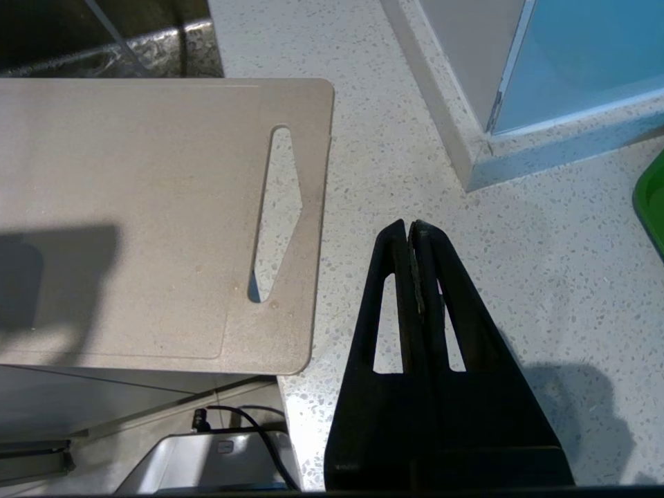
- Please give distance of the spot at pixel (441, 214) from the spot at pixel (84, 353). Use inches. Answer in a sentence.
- Measured point to point, the spot at pixel (441, 214) and the spot at pixel (84, 353) are 11.7 inches apart.
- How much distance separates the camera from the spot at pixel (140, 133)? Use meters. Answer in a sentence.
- In this image, the depth of the spot at pixel (140, 133) is roughly 0.423 meters.
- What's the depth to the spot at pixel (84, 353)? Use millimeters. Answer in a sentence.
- From the lens, the spot at pixel (84, 353) is about 354 millimeters away.
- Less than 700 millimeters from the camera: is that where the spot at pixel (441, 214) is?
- yes
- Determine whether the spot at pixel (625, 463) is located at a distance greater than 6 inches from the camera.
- yes
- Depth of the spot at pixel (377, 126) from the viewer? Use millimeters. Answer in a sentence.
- The spot at pixel (377, 126) appears at a camera distance of 397 millimeters.
